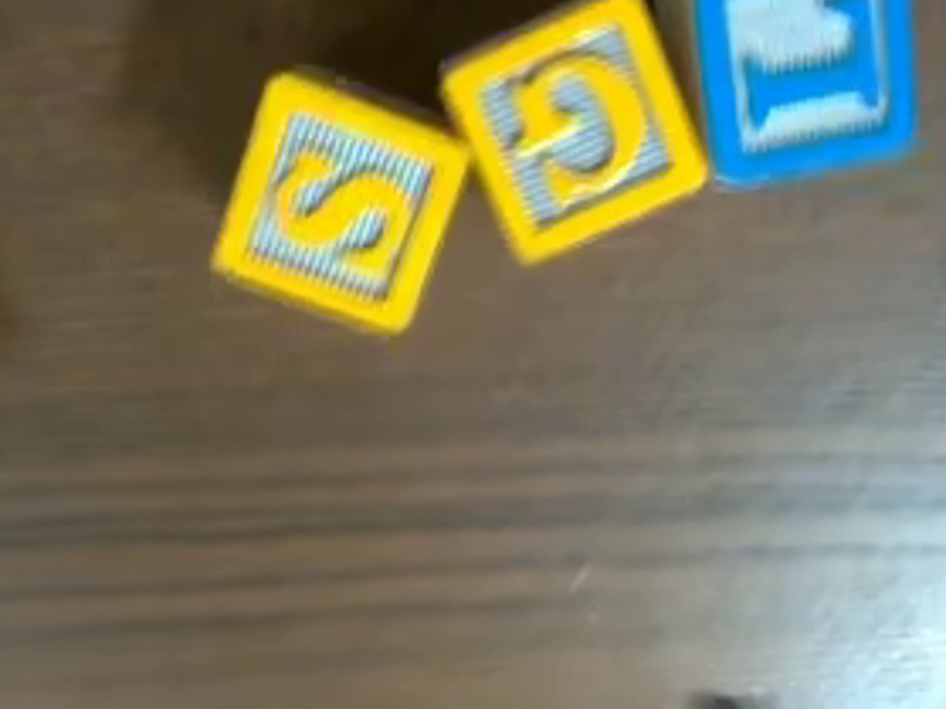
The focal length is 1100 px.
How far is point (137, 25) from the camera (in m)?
0.179
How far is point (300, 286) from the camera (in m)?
0.165
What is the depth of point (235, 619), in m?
0.219
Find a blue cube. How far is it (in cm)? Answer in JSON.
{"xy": [795, 11], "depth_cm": 15.5}
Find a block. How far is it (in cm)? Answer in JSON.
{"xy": [561, 96], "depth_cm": 15.7}
